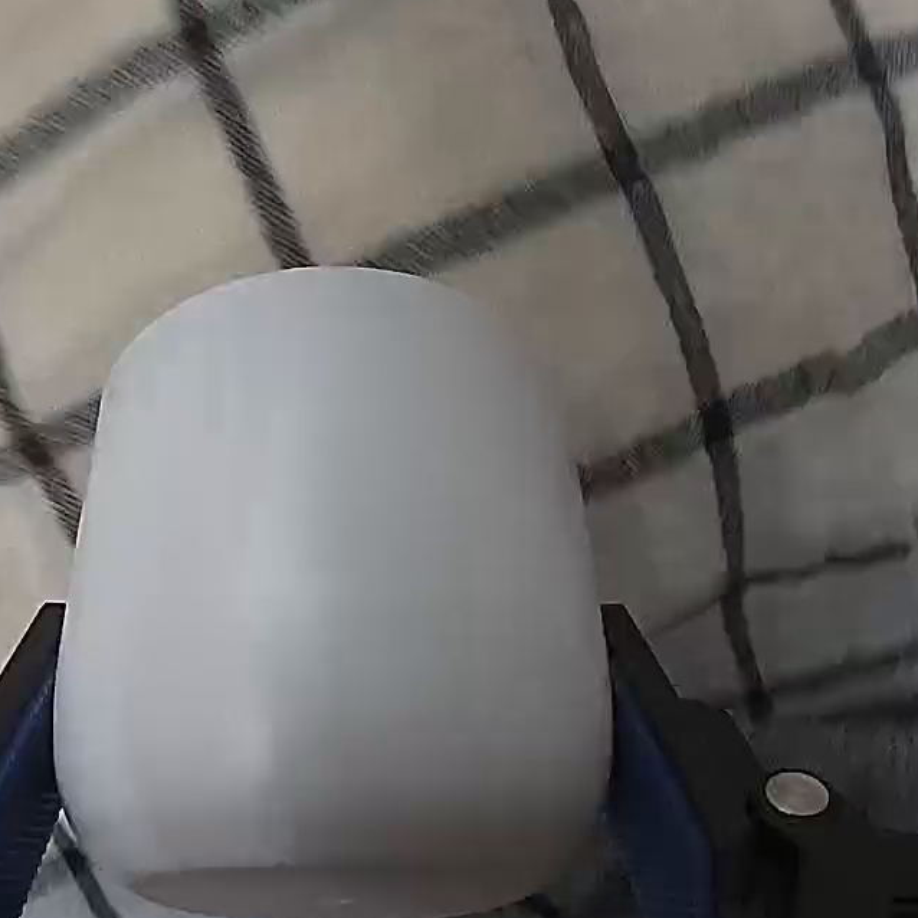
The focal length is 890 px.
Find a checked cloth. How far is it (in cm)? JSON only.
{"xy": [773, 26], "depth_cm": 13.9}
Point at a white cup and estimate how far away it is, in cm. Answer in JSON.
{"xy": [333, 615], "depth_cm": 8.0}
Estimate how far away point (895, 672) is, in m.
0.181
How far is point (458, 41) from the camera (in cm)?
14.4
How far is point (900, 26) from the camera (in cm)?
13.6
